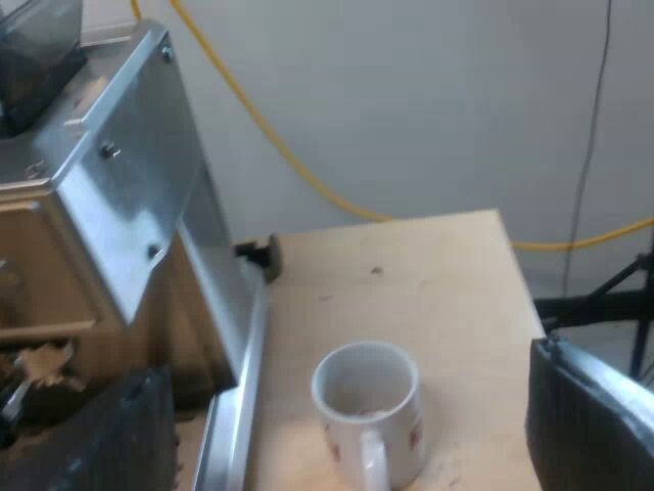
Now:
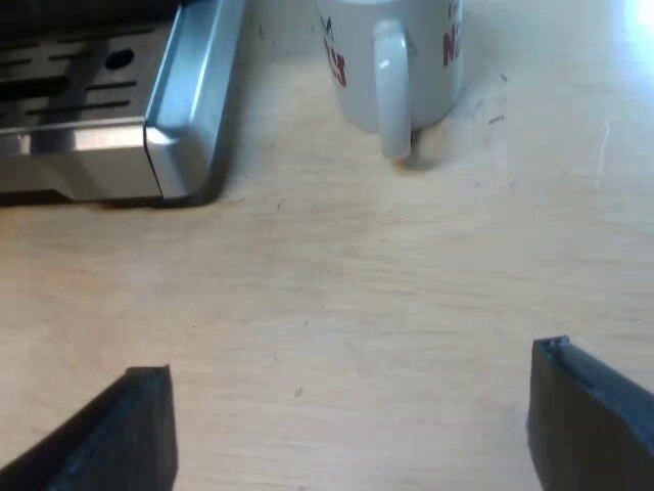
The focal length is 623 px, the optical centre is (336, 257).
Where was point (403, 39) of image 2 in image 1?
[382, 445]
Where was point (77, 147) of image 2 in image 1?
out of view
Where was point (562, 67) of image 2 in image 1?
[498, 436]
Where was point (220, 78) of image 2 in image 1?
[243, 453]
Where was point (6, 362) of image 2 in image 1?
out of view
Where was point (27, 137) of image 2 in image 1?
out of view
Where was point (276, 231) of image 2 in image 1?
out of view
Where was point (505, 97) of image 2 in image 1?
[459, 462]
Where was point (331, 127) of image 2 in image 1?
[328, 487]
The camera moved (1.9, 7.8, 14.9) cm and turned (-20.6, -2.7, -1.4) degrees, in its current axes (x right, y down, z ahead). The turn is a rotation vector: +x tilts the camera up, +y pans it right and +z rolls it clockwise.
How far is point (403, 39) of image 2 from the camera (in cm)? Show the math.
Same point in image 1: (382, 445)
Lens distortion: small
Corrected for the turn = (382, 445) rotated by (20.6, 2.7, 1.4) degrees = (408, 217)
Parallax in y = 217 - 39 = 178 px
Pixels from centre = 217 - 257 = -40 px
Depth = (focal length · move down - pixels from centre · move ahead) / parallax = (623 · 7.8 - (-40) · 14.9) / 178 = (4859.4 - (-596)) / 178 = 5455.4 / 178 = 30.6 cm
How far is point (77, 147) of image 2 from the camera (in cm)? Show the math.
Same point in image 1: out of view, so can't triangulate
Estimated depth ≈ 34.6 cm
